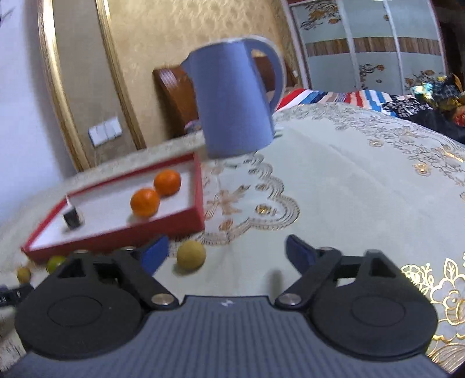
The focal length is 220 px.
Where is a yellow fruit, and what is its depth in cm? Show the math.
Position in the image: (191, 255)
Edges: (176, 256), (206, 256)
Span in pixels = 206 − 176 = 30 px
Physical span ≈ 2.8 cm
Depth = focal length × physical span / span in pixels = 220 × 2.8 / 30 = 20.5 cm
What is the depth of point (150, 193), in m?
0.290
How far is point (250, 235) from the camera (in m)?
0.215
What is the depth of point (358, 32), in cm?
221.6
